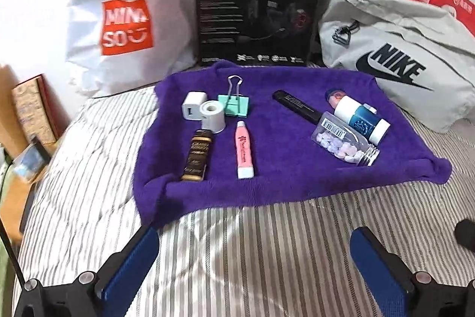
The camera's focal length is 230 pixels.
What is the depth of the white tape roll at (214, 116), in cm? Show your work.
Actual span: about 4.1 cm
Edge pixels: (210, 100), (214, 133)
Span in the image = sqrt((214 - 210)^2 + (133 - 100)^2) = 33 px
Distance = focal length * actual span / span in the image = 230 * 4.1 / 33 = 28.6 cm
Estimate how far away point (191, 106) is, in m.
0.283
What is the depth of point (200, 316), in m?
0.156
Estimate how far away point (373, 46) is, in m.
0.323
